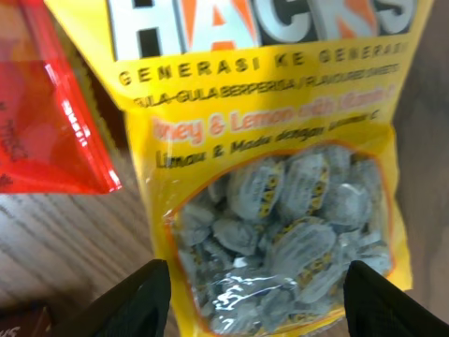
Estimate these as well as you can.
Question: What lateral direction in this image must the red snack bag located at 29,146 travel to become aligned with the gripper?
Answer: Right.

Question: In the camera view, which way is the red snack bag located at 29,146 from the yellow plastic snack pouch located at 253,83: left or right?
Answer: Left.

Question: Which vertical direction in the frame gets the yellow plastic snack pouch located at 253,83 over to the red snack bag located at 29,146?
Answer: Down.

